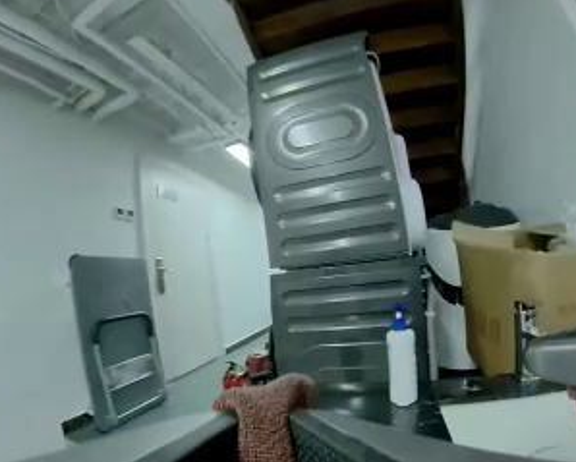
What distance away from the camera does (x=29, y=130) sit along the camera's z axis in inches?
57.47

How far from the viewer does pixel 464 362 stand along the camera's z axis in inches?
51.91

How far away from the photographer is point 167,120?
2.713 meters

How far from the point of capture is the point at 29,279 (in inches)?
52.23

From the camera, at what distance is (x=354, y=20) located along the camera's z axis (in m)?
1.541

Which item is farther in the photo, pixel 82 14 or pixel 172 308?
pixel 172 308

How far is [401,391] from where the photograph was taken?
0.505 meters

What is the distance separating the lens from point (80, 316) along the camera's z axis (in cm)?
143.2

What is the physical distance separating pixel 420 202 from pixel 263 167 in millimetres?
551

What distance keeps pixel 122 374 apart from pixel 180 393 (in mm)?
624

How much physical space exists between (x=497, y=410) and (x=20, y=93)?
2638 mm

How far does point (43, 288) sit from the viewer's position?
4.589 feet

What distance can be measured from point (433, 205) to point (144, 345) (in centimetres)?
272.1

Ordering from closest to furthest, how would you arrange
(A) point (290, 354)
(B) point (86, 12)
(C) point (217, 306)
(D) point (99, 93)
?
(A) point (290, 354) → (B) point (86, 12) → (D) point (99, 93) → (C) point (217, 306)

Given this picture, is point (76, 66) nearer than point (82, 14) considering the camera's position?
No

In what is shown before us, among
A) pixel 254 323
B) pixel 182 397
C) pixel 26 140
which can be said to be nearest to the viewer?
pixel 26 140

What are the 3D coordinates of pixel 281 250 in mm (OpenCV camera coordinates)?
(-23, 66, 1002)

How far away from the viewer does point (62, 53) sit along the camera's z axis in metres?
1.273

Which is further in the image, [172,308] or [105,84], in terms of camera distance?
[172,308]

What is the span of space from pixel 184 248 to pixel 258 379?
187.3 centimetres

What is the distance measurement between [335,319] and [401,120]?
5.424 ft

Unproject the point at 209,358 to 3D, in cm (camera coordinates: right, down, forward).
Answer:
(-83.3, 136.8, 287.8)

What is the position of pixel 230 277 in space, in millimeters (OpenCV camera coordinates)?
(-728, 592, 3656)
